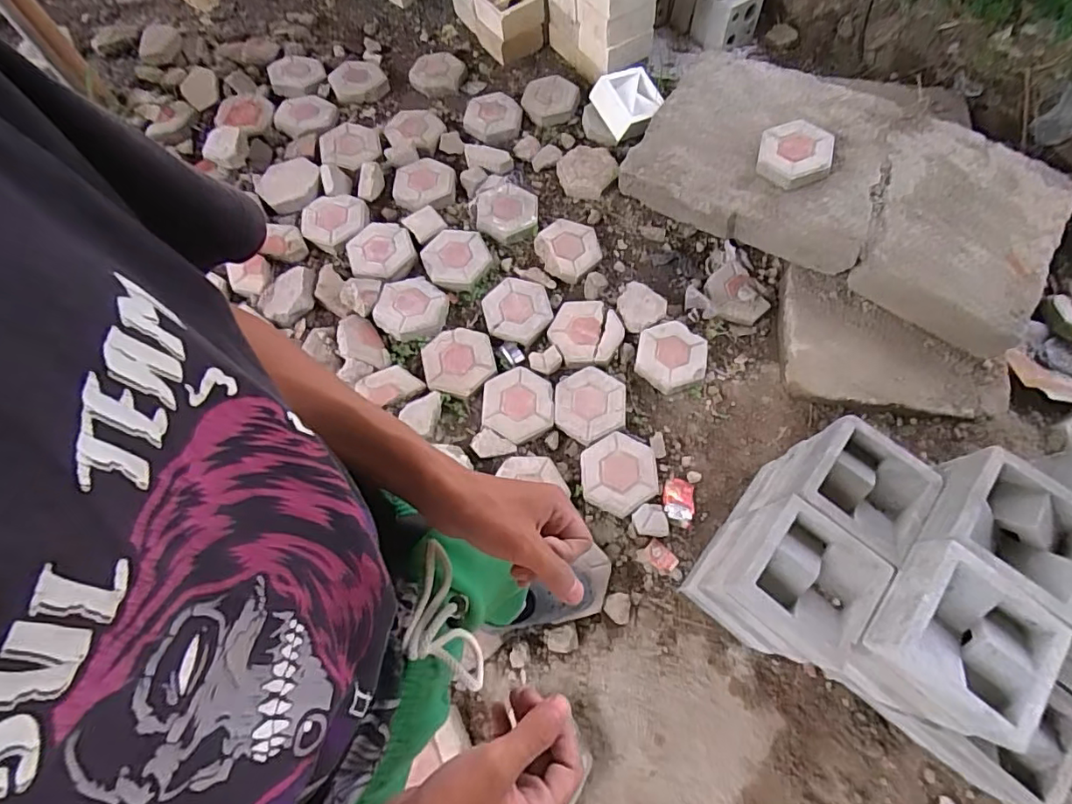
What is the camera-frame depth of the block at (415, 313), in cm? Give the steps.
Opposite edges: (372, 310), (449, 310)
Physical size parallel to the image plane ≈ 22.7 cm
Size in pixels = 449 - 372 = 77 px
Focal length ≈ 540 px
Distance = focal length * physical size / size in pixels = 540 * 22.7 / 77 = 159.2 cm
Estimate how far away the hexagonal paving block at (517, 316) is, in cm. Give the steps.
Opposite edges: (482, 312), (553, 312)
Physical size parallel to the image plane ≈ 21.2 cm
Size in pixels = 553 - 482 = 71 px
Distance = focal length * physical size / size in pixels = 540 * 21.2 / 71 = 161.2 cm
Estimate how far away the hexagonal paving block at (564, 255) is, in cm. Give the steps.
Opposite edges: (534, 251), (601, 251)
Physical size parallel to the image plane ≈ 21.2 cm
Size in pixels = 601 - 534 = 67 px
Distance = focal length * physical size / size in pixels = 540 * 21.2 / 67 = 170.9 cm
